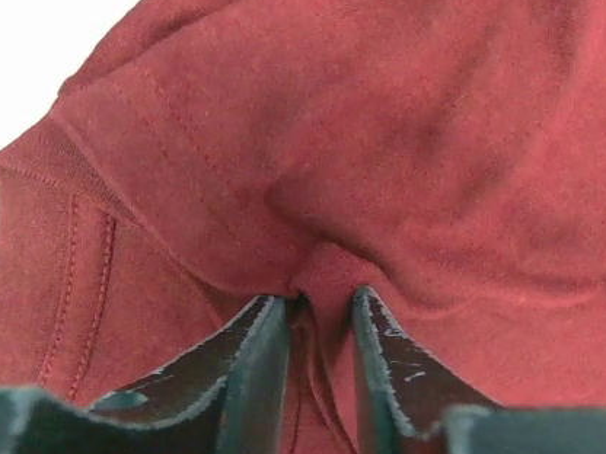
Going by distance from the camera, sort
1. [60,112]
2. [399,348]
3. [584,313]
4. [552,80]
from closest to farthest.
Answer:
[399,348], [60,112], [552,80], [584,313]

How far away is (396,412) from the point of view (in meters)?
0.07

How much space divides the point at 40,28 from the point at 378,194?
87 millimetres

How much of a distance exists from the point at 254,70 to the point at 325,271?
54mm

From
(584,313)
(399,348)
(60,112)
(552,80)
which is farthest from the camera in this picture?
(584,313)

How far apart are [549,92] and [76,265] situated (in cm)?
13.1

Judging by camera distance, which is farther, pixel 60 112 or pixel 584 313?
pixel 584 313

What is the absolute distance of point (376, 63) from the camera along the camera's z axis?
139mm

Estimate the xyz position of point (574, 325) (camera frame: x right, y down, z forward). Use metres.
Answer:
(0.088, 0.032, 0.178)

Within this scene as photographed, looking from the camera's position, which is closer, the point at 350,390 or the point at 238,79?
the point at 238,79

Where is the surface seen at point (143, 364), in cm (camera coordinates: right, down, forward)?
(-4.1, 3.6, 15.2)

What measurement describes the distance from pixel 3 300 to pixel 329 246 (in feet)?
0.26

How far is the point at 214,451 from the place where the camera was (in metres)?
0.08

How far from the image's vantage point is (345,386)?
0.532ft

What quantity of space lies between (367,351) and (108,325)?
78 mm

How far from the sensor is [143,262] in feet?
0.47

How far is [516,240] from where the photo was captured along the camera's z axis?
6.39 inches

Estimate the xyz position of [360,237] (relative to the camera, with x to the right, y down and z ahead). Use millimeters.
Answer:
(15, 3, 150)

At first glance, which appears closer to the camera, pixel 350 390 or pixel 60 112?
pixel 60 112

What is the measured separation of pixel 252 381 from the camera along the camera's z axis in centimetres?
10.2

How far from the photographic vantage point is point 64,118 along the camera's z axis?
0.422ft

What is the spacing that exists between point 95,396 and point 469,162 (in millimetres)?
118

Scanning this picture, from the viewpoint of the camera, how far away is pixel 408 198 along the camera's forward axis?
0.497ft
